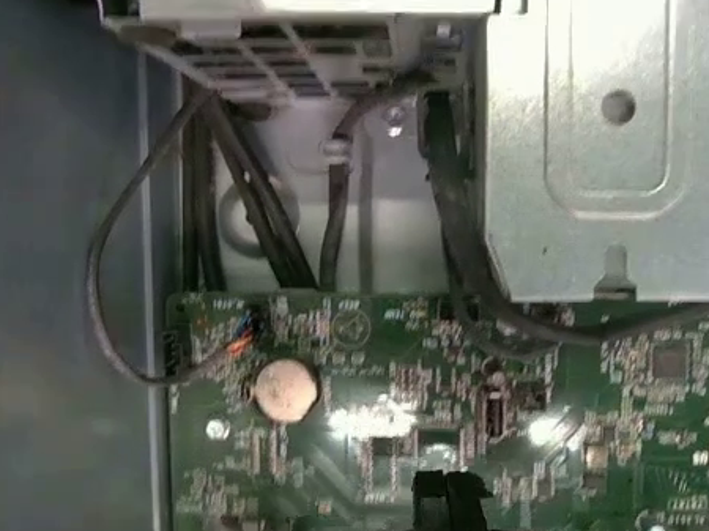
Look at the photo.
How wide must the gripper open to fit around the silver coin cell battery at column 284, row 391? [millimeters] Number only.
21
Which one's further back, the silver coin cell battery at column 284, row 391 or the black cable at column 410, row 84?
silver coin cell battery
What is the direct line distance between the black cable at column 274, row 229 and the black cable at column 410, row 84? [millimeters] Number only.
72
